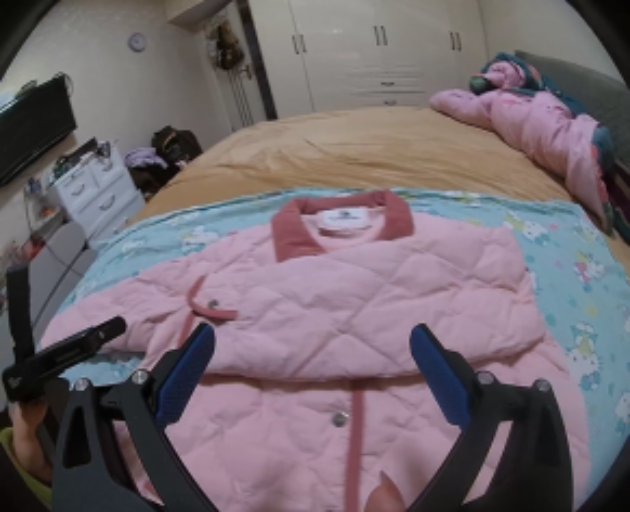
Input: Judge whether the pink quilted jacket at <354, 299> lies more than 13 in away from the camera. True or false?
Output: False.
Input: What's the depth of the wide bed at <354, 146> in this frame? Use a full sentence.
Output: From where the picture was taken, the wide bed at <354, 146> is about 29.6 in away.
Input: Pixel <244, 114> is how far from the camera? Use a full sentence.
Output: Looking through the camera, pixel <244, 114> is about 102.2 in away.
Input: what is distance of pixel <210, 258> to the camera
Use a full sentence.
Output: The z-distance from the camera to pixel <210, 258> is 15.1 in.
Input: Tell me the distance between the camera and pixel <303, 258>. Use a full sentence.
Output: The z-distance from the camera to pixel <303, 258> is 12.1 in.
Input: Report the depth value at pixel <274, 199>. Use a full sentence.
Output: Relative to the camera, pixel <274, 199> sits at a depth of 20.5 in.
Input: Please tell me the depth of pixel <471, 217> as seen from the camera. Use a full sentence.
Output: The camera's distance to pixel <471, 217> comes out to 15.2 in.
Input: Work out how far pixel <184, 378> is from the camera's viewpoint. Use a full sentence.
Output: The camera's distance to pixel <184, 378> comes out to 3.0 in.
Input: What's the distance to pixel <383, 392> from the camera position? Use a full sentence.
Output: In camera coordinates, pixel <383, 392> has a depth of 7.7 in.
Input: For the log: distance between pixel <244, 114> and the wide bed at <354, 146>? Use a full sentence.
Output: The distance separating pixel <244, 114> and the wide bed at <354, 146> is roughly 101.2 in.
